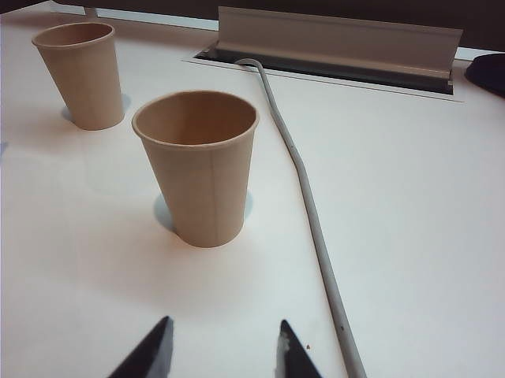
(1) Distance, please: fingertips to the tan paper cup at [201, 168]. Answer in centimetres.
Solution: 12.3 cm
